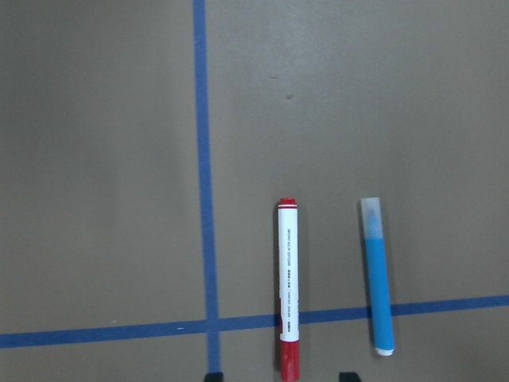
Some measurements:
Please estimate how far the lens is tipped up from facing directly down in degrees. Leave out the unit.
12
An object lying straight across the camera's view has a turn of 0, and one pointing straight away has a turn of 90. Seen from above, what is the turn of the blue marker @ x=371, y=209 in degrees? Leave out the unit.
86
